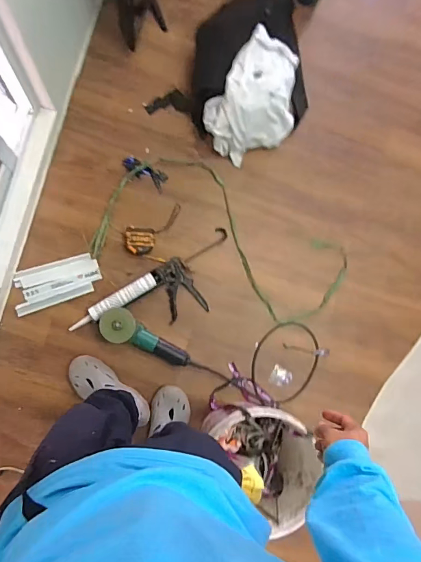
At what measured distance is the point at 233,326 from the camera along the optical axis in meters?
1.33

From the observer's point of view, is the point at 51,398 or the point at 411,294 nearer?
the point at 51,398

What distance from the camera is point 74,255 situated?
132.0 cm

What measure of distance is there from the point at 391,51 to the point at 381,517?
4.857ft

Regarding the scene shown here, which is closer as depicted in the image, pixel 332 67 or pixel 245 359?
pixel 245 359

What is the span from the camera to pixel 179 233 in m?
1.35

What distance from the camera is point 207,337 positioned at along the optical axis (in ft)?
4.33

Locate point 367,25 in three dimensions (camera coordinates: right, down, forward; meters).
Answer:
(0.494, -0.794, 1.501)

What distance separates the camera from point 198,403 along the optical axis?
50.41 inches

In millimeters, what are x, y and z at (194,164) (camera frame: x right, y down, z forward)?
(-58, -355, 1397)

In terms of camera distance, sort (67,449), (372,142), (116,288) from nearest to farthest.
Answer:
1. (67,449)
2. (116,288)
3. (372,142)

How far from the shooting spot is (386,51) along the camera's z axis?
149.7 cm

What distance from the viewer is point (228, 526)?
396 mm

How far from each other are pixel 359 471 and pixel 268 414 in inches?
19.55

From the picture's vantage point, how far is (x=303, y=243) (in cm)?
144.4

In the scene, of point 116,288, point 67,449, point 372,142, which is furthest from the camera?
point 372,142

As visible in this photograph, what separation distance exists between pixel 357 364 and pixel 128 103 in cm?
112.3

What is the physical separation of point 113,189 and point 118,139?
6.05 inches

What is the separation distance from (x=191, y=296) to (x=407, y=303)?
0.73 m

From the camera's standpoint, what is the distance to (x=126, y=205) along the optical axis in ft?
4.38

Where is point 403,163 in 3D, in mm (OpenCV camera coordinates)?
(585, -344, 1395)

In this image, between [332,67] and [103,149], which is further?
[332,67]

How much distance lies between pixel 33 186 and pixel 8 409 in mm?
691
